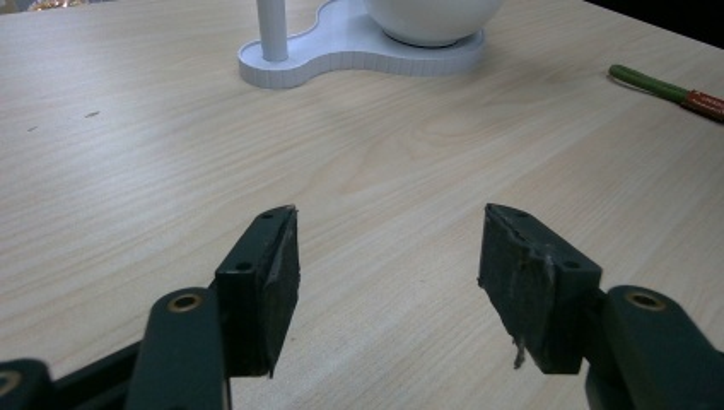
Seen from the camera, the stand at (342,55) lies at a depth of 309 millimeters.
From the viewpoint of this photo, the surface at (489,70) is 341 millimeters away.
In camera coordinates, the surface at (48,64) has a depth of 281 millimeters.
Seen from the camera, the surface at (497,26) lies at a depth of 422 millimeters.
